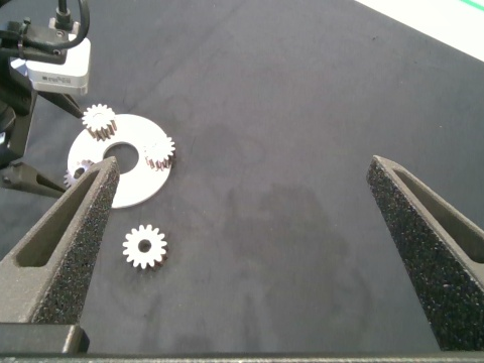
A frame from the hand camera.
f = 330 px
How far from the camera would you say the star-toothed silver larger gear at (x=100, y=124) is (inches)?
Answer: The star-toothed silver larger gear at (x=100, y=124) sits about 16.7 inches away.
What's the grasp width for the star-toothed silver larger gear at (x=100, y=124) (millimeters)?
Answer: 38 millimeters
